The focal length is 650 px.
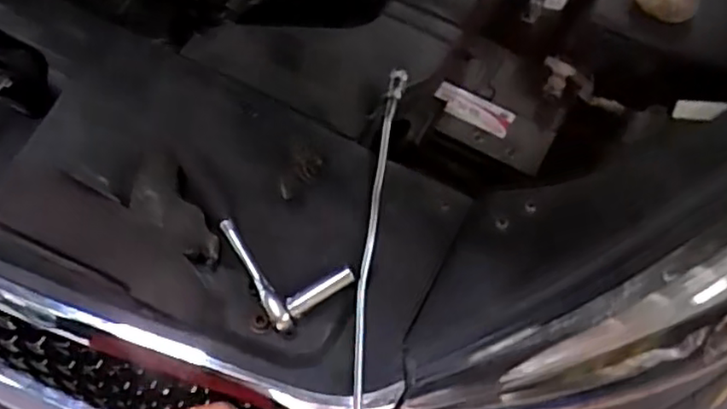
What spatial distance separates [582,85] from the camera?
2.482 feet

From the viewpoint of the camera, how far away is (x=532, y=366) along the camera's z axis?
56.0cm

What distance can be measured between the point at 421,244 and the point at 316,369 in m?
0.143

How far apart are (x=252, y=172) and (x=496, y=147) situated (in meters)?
0.283

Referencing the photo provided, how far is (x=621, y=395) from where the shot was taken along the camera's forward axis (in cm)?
62.7

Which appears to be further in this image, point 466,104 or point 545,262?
point 466,104

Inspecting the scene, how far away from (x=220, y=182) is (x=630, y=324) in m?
0.390

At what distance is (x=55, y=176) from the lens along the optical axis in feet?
1.965

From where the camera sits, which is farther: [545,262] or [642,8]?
[642,8]

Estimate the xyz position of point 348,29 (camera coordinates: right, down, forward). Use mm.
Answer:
(-17, -196, 732)

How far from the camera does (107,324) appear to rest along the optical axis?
1.834 ft

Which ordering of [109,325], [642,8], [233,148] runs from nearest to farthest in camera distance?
[109,325], [233,148], [642,8]

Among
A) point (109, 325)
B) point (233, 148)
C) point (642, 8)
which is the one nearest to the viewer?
point (109, 325)

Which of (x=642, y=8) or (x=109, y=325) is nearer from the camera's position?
(x=109, y=325)

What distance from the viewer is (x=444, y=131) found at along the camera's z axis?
0.751 metres

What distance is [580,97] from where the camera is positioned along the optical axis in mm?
754

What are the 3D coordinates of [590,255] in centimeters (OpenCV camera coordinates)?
(19.8, 4.4, 57.1)

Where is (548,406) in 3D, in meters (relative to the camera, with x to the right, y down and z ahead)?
(0.177, 0.193, 0.627)

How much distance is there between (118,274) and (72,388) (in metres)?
0.138

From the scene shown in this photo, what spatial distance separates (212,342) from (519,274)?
27.4 centimetres

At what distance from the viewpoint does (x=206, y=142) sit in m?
0.642

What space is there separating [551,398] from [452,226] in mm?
205

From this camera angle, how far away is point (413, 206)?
595 millimetres
